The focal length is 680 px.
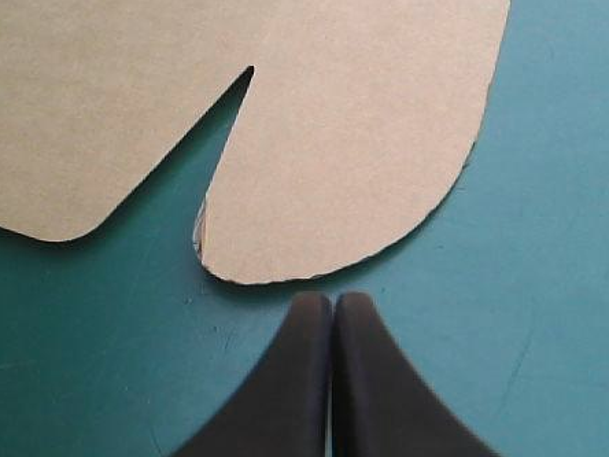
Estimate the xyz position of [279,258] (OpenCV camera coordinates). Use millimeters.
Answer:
(-10, 11, 259)

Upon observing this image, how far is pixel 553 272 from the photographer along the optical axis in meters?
0.26

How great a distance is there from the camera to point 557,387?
0.782ft

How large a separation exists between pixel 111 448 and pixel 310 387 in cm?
16.7

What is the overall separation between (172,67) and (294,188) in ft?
0.26

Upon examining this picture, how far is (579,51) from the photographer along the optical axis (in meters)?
0.30

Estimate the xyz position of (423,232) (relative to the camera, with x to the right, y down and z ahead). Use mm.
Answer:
(46, 2, 262)

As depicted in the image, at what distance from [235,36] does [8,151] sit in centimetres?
10.6

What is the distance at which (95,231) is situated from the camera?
26.4 centimetres

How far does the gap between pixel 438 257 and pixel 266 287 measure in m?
0.07

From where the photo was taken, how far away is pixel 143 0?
1.013 ft

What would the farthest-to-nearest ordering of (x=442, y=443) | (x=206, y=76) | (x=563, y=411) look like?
(x=206, y=76) → (x=563, y=411) → (x=442, y=443)

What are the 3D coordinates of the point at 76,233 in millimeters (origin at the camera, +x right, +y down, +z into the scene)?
(-87, 2, 263)

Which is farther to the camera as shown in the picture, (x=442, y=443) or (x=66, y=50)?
(x=66, y=50)

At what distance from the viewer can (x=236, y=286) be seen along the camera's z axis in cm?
25.5

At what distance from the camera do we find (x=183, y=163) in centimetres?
27.5

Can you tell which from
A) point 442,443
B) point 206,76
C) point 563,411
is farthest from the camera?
point 206,76

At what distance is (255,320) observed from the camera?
25.0cm

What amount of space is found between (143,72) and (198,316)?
0.11 meters

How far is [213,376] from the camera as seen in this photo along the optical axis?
0.24m

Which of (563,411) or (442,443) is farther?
(563,411)

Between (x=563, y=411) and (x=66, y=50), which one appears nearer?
(x=563, y=411)

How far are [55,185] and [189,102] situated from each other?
63 mm
